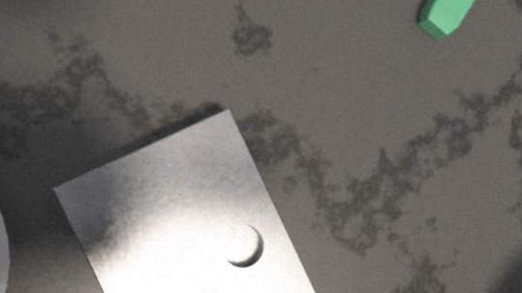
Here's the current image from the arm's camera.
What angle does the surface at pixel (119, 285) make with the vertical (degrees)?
90
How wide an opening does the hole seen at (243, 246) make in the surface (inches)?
0.6
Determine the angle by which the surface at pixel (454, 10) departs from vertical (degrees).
90
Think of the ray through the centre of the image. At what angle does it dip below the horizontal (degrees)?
73
